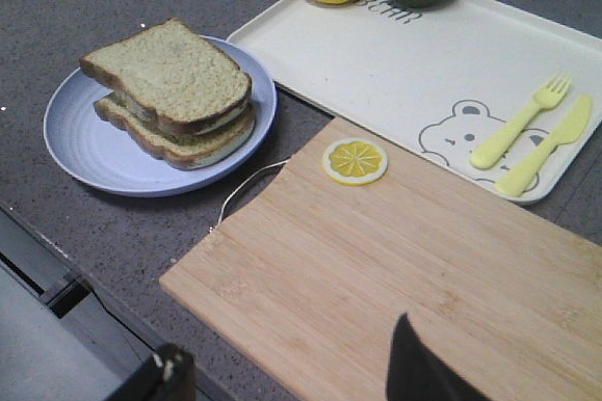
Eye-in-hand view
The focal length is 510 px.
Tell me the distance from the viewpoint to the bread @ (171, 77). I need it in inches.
about 18.8 inches

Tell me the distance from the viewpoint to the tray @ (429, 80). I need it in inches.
about 21.4 inches

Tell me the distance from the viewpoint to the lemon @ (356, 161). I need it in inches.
about 18.1 inches

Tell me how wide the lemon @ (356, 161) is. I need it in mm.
about 57 millimetres

